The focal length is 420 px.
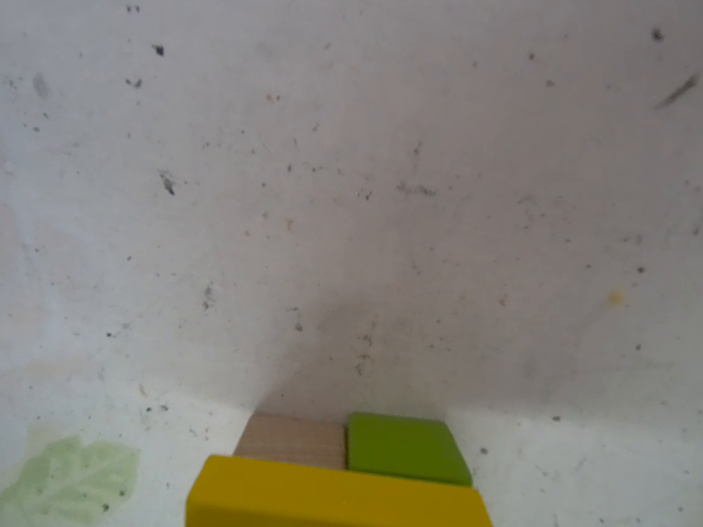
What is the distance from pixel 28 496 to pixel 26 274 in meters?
0.069

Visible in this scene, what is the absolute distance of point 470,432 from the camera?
0.123 m

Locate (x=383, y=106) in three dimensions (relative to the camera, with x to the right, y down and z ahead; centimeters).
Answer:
(0.8, -3.7, 11.5)

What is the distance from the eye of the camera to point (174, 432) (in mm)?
122

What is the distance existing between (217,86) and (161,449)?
100 mm

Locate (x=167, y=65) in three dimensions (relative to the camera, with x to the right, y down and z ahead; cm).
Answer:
(-4.8, -4.7, 11.3)

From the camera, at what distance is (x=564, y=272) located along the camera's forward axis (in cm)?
11.9

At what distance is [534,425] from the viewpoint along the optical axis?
12.4cm

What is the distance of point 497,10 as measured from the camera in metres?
0.113

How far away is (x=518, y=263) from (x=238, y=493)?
0.296 feet

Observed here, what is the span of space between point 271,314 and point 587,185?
0.300 ft

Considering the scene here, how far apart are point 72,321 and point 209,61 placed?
7.9cm

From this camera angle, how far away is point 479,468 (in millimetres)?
125

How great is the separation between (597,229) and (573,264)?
1.1 cm

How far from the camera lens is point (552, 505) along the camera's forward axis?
12.6 cm

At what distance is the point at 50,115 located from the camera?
113 millimetres

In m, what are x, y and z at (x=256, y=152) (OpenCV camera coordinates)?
(-0.026, -0.027, 0.115)

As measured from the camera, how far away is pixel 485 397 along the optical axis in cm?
12.2
